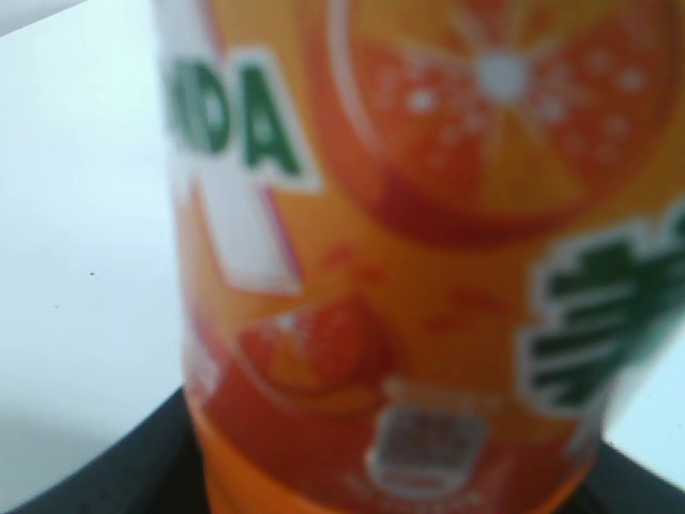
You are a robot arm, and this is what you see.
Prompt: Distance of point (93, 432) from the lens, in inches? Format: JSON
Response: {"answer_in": 7.0}

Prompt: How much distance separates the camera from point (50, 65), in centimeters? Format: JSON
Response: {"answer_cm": 41.1}

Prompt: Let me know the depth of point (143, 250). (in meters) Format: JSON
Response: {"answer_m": 0.253}

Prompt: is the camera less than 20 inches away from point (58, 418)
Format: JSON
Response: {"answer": true}

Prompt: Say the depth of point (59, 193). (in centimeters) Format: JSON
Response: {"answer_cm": 28.4}

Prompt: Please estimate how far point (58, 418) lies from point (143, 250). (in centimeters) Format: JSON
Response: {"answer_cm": 9.1}

